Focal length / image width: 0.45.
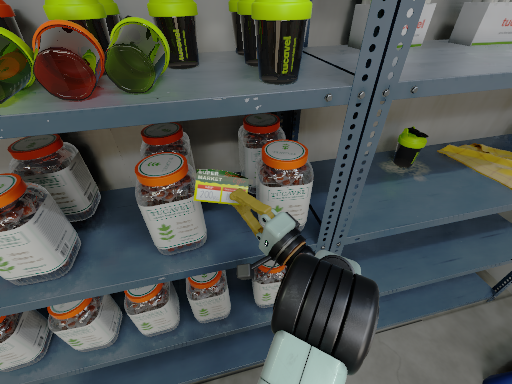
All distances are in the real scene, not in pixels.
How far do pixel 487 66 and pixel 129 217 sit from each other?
97.4 centimetres

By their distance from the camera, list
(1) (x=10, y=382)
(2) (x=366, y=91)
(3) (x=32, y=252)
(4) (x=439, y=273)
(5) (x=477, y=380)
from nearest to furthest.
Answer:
(2) (x=366, y=91) → (3) (x=32, y=252) → (1) (x=10, y=382) → (4) (x=439, y=273) → (5) (x=477, y=380)

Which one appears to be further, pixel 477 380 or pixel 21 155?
pixel 477 380

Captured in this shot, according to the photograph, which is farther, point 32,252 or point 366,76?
point 32,252

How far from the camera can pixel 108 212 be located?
777mm

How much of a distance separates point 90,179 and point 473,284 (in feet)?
6.596

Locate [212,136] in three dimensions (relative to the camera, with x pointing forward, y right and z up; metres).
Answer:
(0.904, -0.161, 0.206)

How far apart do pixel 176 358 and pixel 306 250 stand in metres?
1.134

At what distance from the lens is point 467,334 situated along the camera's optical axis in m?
1.290

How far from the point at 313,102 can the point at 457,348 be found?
156.4 centimetres

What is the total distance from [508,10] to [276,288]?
1048mm

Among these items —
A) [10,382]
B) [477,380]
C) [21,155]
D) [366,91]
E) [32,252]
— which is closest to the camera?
[366,91]

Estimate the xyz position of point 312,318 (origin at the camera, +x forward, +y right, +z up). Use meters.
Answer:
(0.171, 0.040, -0.089)

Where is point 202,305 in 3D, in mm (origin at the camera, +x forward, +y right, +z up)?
(806, -177, -376)

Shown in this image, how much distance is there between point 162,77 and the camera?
1.535 feet

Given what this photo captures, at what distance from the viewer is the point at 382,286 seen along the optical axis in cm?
100.5

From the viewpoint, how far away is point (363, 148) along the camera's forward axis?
49.7 centimetres

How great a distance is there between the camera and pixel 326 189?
2.810 feet

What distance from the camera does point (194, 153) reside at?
36.57 inches

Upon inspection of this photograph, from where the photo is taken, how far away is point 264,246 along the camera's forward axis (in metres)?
0.434

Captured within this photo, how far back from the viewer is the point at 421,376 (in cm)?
115.1

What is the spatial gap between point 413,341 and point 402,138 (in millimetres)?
1076

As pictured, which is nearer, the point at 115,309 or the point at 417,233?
the point at 115,309
